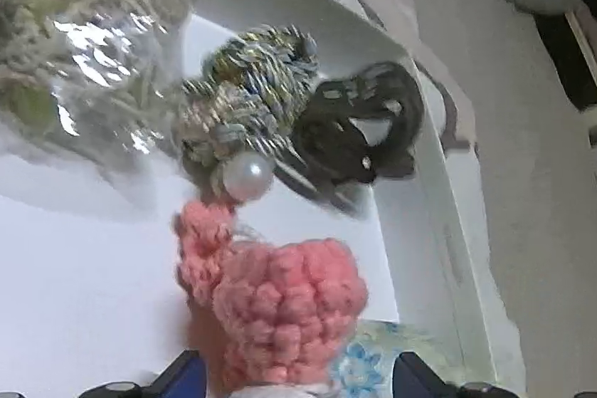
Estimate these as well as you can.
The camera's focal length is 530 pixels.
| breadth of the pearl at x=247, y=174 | 2 cm |
